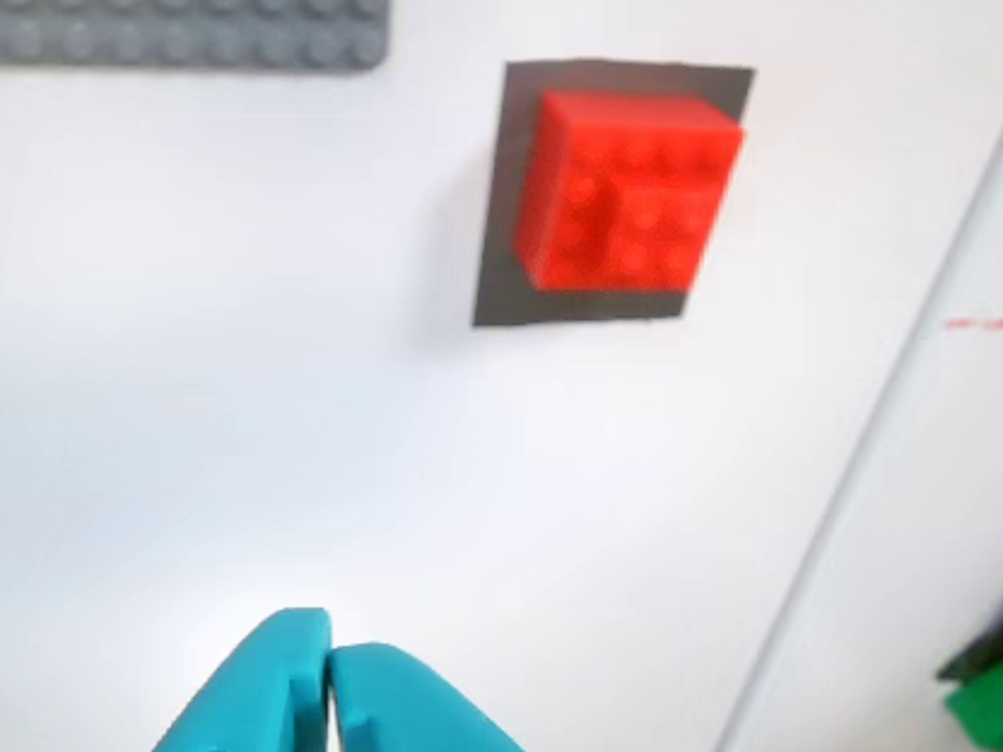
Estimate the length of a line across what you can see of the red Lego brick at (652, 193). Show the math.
Actual size ≈ 3.4 cm
Edges: (526, 188), (721, 197)
Apparent size = √((721 - 526)² + (197 - 188)²) = 195 px
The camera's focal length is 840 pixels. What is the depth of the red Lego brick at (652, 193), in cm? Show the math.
Distance = focal length · actual size / apparent size = 840 · 3.4 / 195 = 14.6 cm
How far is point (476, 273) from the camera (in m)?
0.174
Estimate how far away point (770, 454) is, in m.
0.219
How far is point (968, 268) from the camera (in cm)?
19.4
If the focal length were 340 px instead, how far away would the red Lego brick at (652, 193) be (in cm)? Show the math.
Distance = focal length · actual size / apparent size = 340 · 3.4 / 195 = 5.9 cm
